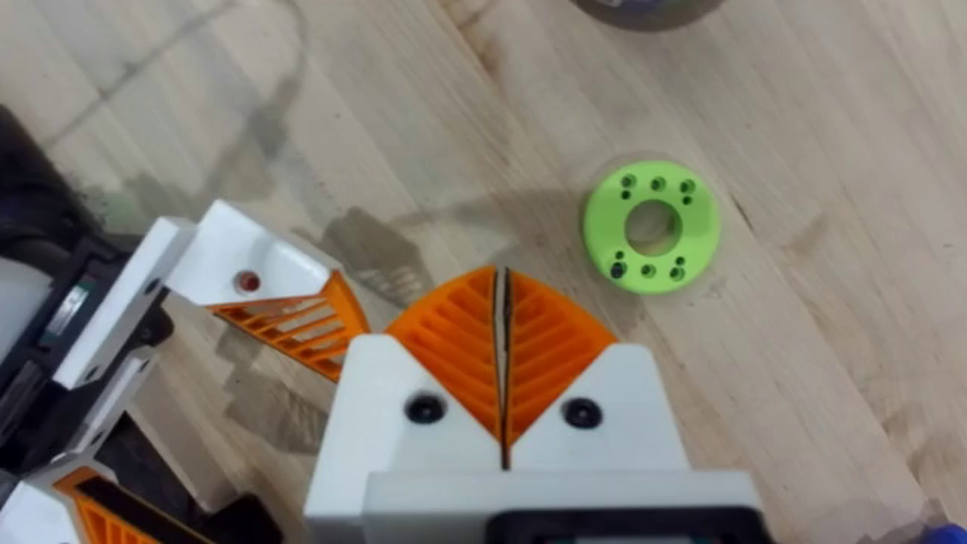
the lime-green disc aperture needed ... 89 mm.
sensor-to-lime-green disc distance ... 360 mm.
